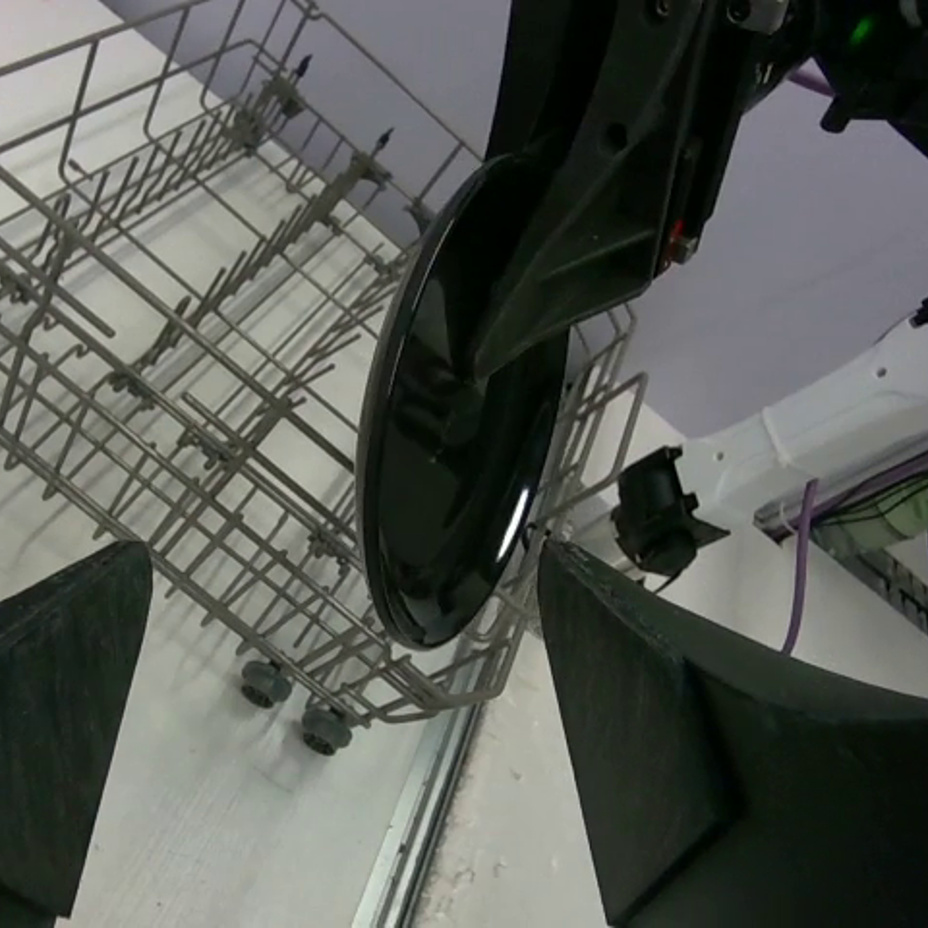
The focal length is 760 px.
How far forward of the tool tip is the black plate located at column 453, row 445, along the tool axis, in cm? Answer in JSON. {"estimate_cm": 8.8}
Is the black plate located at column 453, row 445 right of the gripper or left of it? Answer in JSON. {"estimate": "right"}
